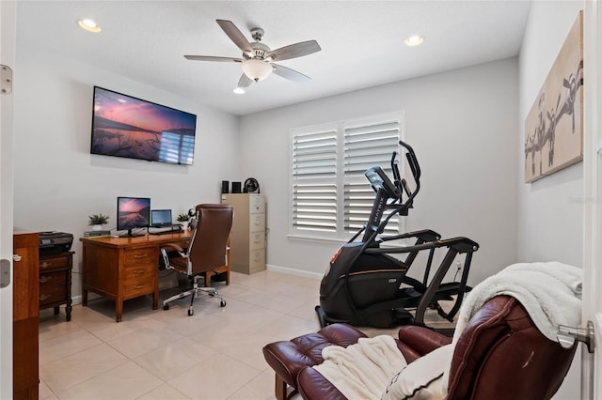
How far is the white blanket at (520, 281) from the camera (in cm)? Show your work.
Opposite edges: (462, 303), (582, 301)
True span: about 28.9 cm
Span in pixels = sqrt((582 - 462)^2 + (303 - 301)^2) = 120 px
Focal length: about 270 px
Depth = focal length * true span / span in pixels = 270 * 28.9 / 120 = 65.0 cm
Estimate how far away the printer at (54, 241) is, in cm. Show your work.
Opposite edges: (39, 242), (72, 242)
True span: about 32.9 cm
Span in pixels = 72 - 39 = 33 px
Depth = focal length * true span / span in pixels = 270 * 32.9 / 33 = 269.2 cm
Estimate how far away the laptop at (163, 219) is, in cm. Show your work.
Opposite edges: (150, 219), (172, 218)
True span: about 29.8 cm
Span in pixels = sqrt((172 - 150)^2 + (219 - 218)^2) = 22 px
Depth = focal length * true span / span in pixels = 270 * 29.8 / 22 = 365.7 cm
